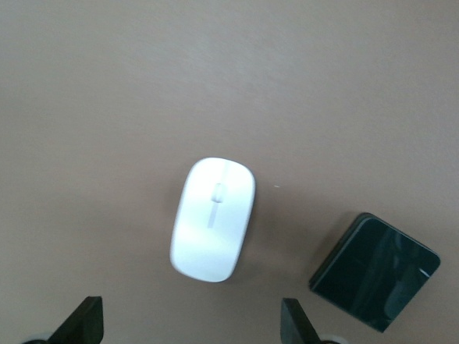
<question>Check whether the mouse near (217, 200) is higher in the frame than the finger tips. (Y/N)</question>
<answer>Y.</answer>
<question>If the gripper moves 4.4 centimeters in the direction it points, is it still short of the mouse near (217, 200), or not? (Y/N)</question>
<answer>Y.</answer>
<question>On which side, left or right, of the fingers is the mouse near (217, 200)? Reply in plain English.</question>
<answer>Measured against the claw, the mouse near (217, 200) lies right.</answer>
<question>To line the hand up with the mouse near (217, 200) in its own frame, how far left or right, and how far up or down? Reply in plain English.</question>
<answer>The in-plane displacement from the gripper axis to the mouse near (217, 200) amounts to 1.5 centimeters to the right and 4.6 centimeters up.</answer>
